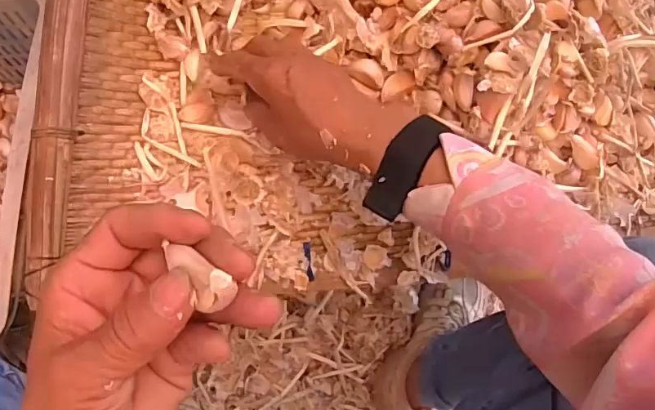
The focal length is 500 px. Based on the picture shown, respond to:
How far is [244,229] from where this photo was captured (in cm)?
37.9

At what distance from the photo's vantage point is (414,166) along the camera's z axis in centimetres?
29.3

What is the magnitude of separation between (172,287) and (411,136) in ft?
0.607

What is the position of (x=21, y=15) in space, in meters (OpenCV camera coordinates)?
(-0.314, -0.224, 0.446)

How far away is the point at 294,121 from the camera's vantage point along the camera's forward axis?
32.8 cm

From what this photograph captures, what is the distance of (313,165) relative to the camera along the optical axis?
0.407 m

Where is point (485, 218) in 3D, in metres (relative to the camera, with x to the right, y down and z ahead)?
(0.090, 0.005, 0.276)

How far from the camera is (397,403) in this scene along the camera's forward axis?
0.631 meters

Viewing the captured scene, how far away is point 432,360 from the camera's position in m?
0.558

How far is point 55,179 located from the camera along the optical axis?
0.330 m

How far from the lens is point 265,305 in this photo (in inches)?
6.36

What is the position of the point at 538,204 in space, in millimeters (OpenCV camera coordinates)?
(119, -5, 264)

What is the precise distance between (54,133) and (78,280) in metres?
0.201

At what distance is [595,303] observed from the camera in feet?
0.760
